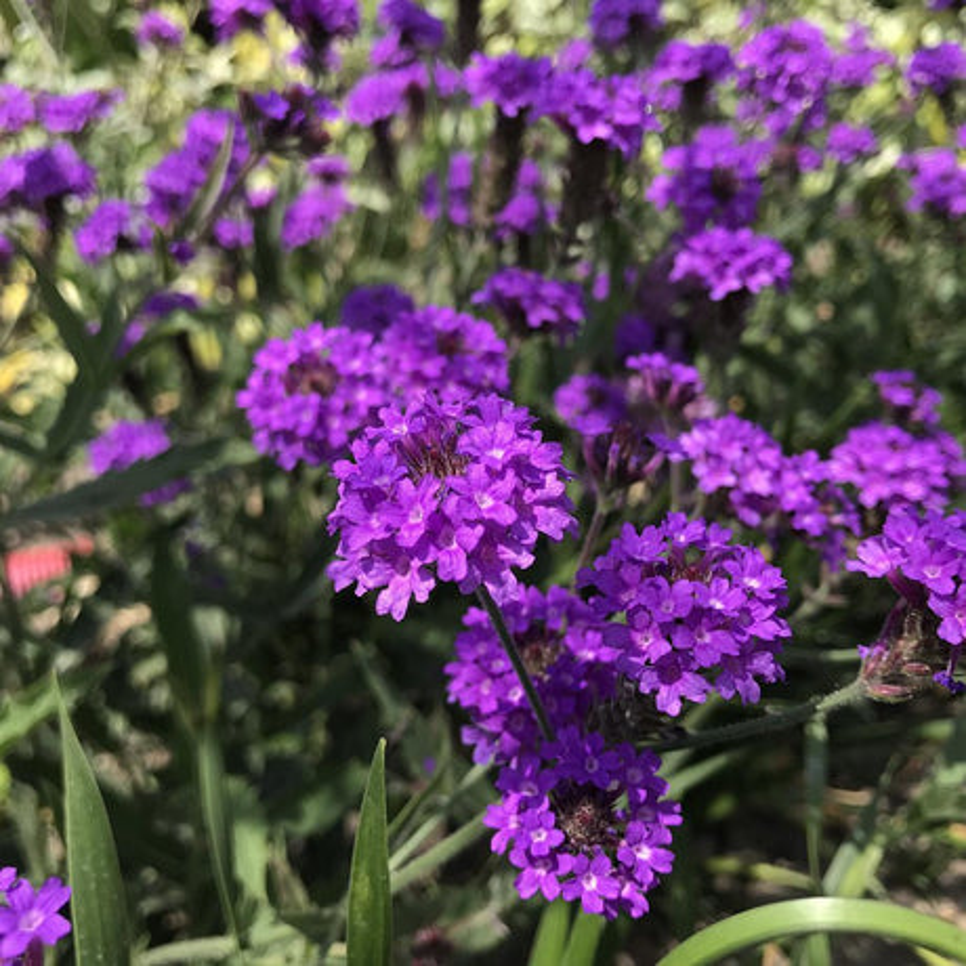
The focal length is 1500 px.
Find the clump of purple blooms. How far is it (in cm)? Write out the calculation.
Pixel: (446, 500)
Endpoints: (330, 565), (559, 448)
Span in the image = √((559 - 330)² + (565 - 448)²) = 257 px
Actual span ≈ 5.1 cm
Distance = focal length × actual span / span in the image = 1500 × 5.1 / 257 = 29.8 cm
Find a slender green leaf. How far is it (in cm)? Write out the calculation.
Pixel: (217, 822)
Endpoints: (206, 727), (236, 943)
Span in the image = √((236 - 206)² + (943 - 727)²) = 218 px
Actual span ≈ 5.7 cm
Distance = focal length × actual span / span in the image = 1500 × 5.7 / 218 = 39.2 cm
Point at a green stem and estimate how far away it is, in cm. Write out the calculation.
Pixel: (767, 721)
Endpoints: (654, 750), (864, 694)
Span in the image = √((864 - 654)² + (750 - 694)²) = 217 px
Actual span ≈ 4.8 cm
Distance = focal length × actual span / span in the image = 1500 × 4.8 / 217 = 33.2 cm
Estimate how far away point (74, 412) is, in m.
0.45
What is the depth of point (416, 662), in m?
0.50
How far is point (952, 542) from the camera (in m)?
0.32
